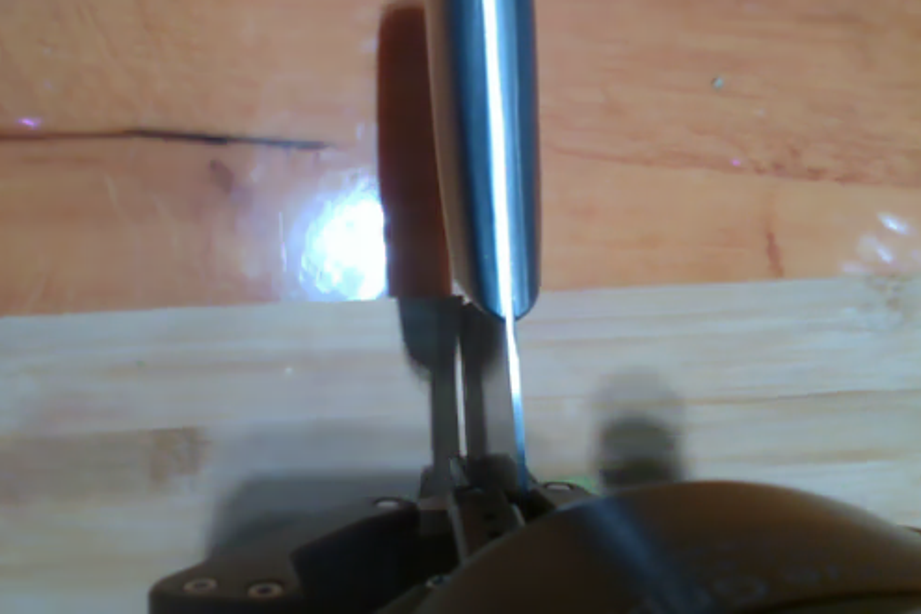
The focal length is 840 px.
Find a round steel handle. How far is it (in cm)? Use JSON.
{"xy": [482, 131], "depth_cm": 16.7}
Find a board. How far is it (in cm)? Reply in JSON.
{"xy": [147, 391], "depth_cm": 25.5}
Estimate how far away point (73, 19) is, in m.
0.281
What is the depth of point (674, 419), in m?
0.260
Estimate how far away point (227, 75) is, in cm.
28.1
